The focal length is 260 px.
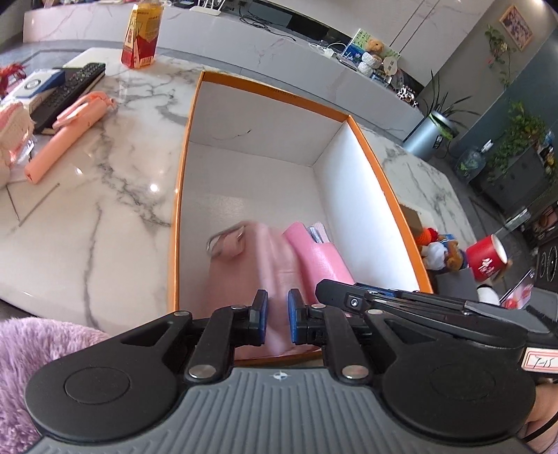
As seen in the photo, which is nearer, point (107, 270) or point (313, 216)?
point (107, 270)

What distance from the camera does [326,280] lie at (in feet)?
0.623

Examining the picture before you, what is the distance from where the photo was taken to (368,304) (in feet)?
0.519

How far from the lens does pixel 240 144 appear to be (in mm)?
355

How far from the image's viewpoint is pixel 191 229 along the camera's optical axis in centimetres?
27.5

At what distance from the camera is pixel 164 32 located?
3.932 feet

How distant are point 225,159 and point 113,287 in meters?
0.225

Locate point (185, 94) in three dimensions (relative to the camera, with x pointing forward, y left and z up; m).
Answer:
(0.408, 0.173, 0.256)

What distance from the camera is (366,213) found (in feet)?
0.984

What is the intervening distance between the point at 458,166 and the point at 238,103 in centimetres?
282.8

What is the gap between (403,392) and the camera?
4.8cm

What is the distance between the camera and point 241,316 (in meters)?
0.103

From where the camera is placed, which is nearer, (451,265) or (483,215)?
(451,265)

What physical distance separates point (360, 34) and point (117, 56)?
175.5 centimetres

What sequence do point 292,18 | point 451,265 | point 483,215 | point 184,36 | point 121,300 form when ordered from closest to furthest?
point 121,300 < point 451,265 < point 184,36 < point 292,18 < point 483,215

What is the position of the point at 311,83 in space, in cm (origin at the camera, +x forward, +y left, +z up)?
(159.0, -22.2, 104.3)

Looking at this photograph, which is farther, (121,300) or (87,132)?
(87,132)

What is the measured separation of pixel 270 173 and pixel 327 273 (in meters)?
0.215

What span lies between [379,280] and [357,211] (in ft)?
0.306

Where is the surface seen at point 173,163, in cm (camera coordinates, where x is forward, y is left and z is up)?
(31.3, 13.9, 9.2)

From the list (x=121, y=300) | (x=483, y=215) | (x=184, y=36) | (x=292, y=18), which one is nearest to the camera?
(x=121, y=300)

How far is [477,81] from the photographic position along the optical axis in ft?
5.080

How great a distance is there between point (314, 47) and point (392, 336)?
190.5 centimetres
